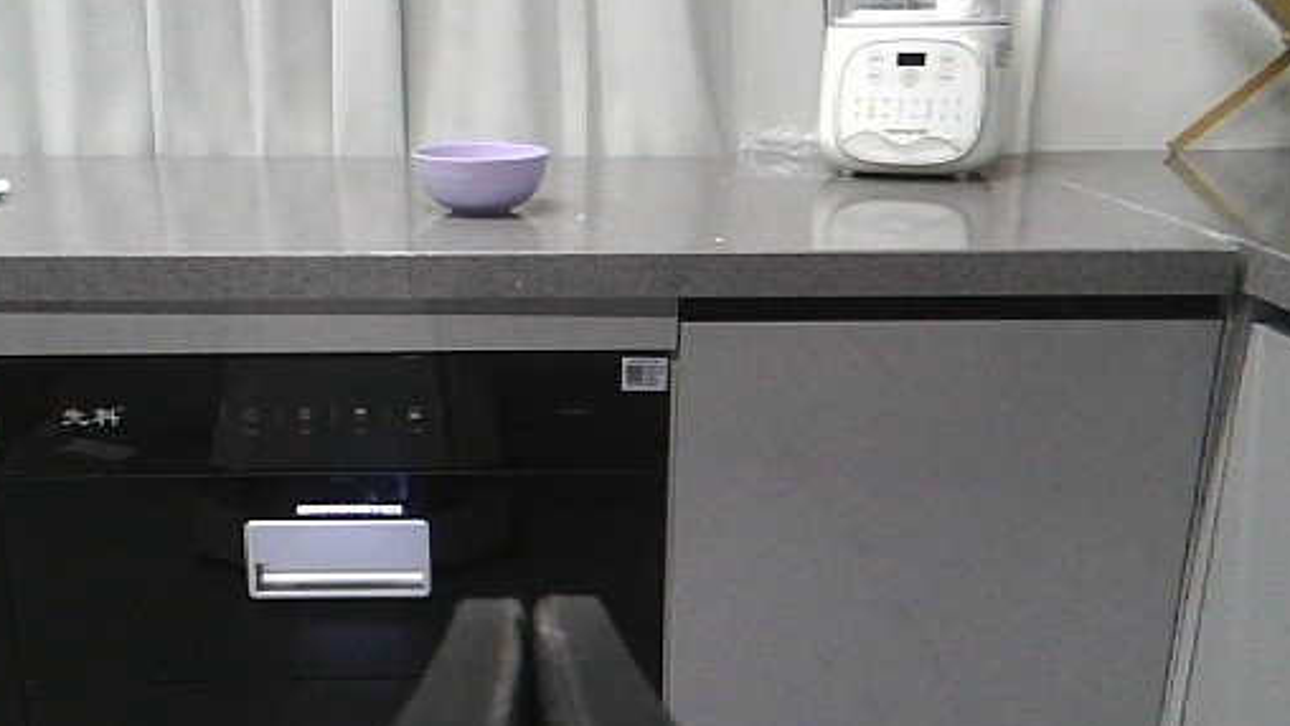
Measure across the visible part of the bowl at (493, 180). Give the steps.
Actual span ≈ 11.4 cm
Edge pixels: (420, 180), (542, 180)
Span in pixels = 542 - 420 = 122 px
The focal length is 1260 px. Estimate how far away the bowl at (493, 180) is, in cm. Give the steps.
Distance from the camera = focal length × actual span / span in pixels = 1260 × 11.4 / 122 = 117.7 cm
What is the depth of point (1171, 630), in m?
1.155
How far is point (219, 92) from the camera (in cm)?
163.4
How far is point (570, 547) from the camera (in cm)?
113.4
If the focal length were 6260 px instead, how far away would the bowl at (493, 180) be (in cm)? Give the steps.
Distance from the camera = focal length × actual span / span in pixels = 6260 × 11.4 / 122 = 585.0 cm
